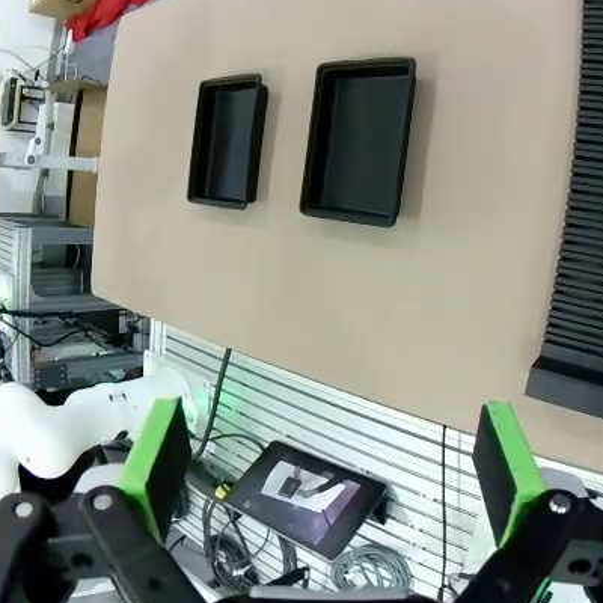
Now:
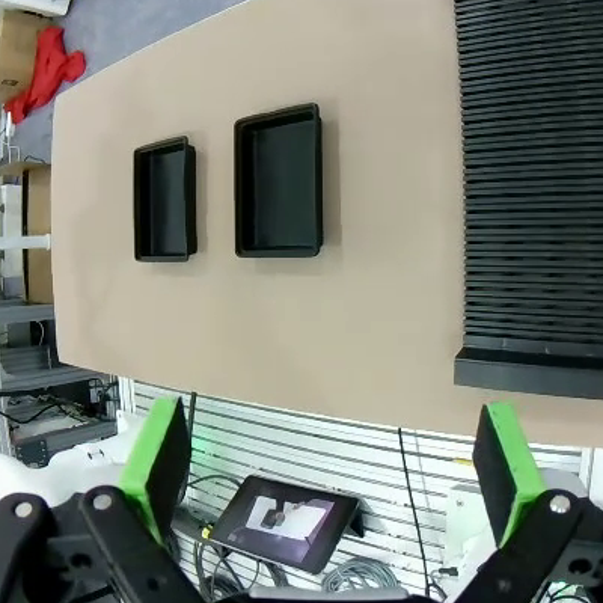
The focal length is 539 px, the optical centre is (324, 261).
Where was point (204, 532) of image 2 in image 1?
[218, 492]
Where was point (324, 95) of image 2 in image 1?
[423, 50]
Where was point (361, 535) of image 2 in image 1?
[382, 523]
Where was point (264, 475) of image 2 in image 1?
[290, 443]
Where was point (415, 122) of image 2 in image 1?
[521, 98]
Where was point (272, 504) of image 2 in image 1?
[291, 471]
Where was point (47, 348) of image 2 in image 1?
[81, 273]
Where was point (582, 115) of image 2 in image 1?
out of view
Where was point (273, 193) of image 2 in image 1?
[350, 150]
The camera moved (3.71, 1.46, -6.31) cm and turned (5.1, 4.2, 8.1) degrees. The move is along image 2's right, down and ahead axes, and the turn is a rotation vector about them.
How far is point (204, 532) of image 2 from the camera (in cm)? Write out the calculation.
In image 1: (218, 492)
Lens distortion: too large to triangulate
Depth ≈ 98.9 cm
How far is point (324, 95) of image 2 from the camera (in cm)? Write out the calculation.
In image 1: (423, 50)
Lens distortion: too large to triangulate
Depth ≈ 67.1 cm
